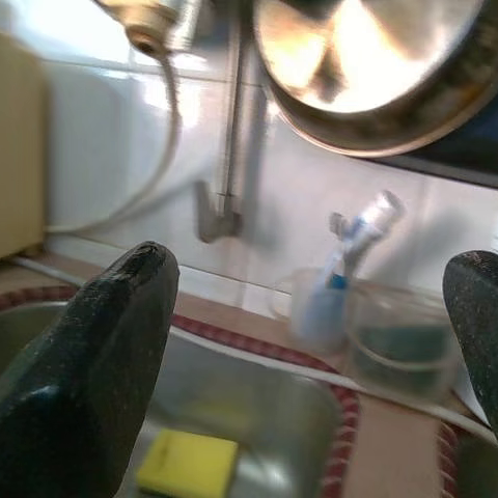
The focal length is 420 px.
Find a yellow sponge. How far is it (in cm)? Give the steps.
Location: (186, 466)
Edges: (145, 458), (231, 474)
Apparent size = √((231 - 145)² + (474 - 458)²) = 87 px
True size ≈ 9.5 cm
Distance from the camera = focal length × true size / apparent size = 420 × 9.5 / 87 = 45.9 cm
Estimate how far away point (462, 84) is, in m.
0.35
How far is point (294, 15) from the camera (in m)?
0.39
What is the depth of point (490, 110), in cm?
36.2
